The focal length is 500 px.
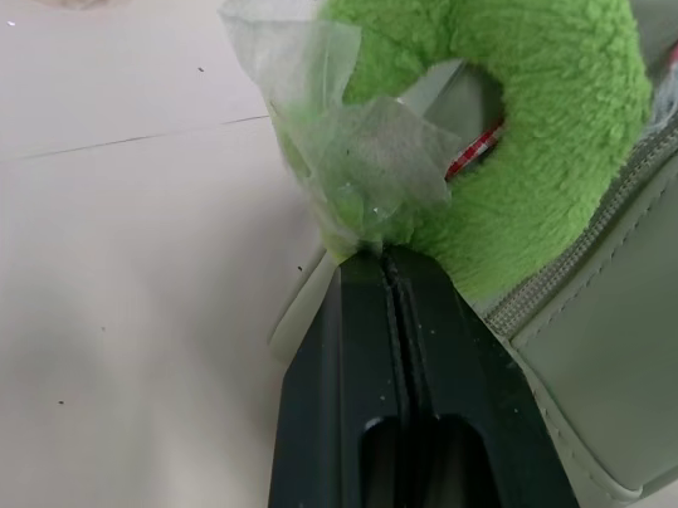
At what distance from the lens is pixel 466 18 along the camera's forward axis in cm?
7.3

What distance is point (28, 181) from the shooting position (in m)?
0.199

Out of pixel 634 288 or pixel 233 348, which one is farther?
pixel 233 348

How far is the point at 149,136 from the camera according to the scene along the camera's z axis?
0.246m

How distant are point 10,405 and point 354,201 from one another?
0.395 feet

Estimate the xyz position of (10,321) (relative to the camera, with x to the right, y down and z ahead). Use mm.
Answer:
(-104, 21, 156)

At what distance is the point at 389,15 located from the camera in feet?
0.242

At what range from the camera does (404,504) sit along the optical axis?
65 mm

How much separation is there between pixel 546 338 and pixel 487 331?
1.85 inches

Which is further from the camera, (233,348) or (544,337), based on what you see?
(233,348)

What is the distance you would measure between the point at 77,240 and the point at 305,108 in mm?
142

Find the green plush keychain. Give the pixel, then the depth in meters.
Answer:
(537, 76), 0.073 meters

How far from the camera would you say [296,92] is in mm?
80

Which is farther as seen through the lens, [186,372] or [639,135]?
[186,372]

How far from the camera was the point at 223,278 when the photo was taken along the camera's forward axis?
19.7 centimetres

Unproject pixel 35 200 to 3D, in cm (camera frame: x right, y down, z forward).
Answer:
(-11.9, -2.1, 19.4)

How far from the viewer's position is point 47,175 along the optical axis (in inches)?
8.05

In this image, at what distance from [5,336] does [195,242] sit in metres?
0.075
